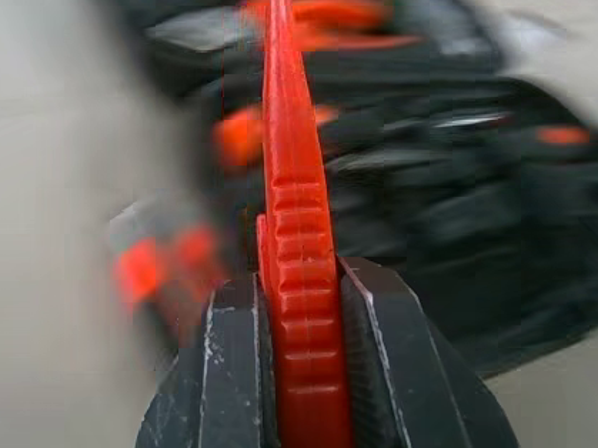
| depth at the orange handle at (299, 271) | 85 mm |
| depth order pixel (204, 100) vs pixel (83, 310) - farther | pixel (204, 100) |
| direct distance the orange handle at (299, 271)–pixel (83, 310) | 97 mm |
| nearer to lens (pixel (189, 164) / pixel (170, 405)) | pixel (170, 405) |
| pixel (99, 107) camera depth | 215 mm |
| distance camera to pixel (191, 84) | 233 mm |
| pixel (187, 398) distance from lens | 62 mm |
